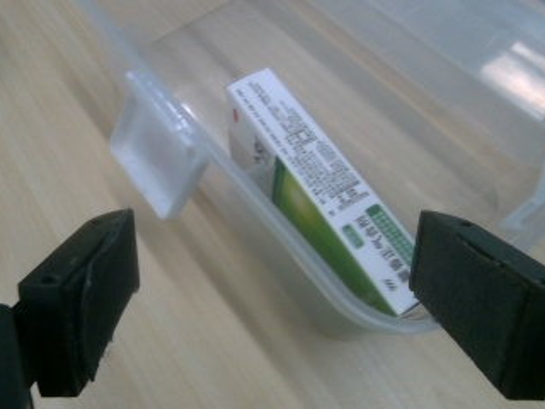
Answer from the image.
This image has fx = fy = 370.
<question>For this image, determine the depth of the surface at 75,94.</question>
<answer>Its depth is about 309 millimeters.</answer>
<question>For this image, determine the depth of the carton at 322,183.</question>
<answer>Its depth is about 174 millimeters.</answer>
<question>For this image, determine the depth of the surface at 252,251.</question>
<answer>Its depth is about 260 millimeters.</answer>
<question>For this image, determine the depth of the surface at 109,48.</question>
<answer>Its depth is about 321 millimeters.</answer>
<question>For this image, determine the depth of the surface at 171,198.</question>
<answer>Its depth is about 203 millimeters.</answer>
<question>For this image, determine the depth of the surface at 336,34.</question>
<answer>Its depth is about 353 millimeters.</answer>
